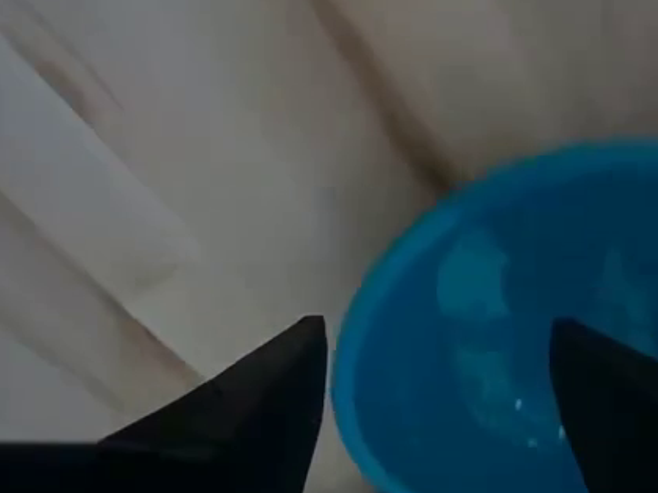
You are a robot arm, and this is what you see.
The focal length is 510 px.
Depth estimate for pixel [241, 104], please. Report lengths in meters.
0.181 m
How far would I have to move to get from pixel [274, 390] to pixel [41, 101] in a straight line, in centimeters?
16.0 cm
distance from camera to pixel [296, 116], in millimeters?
182 mm
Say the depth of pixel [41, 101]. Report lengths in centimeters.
18.4 cm
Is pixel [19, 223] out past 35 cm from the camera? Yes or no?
no
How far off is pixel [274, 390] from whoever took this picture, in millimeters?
71 mm
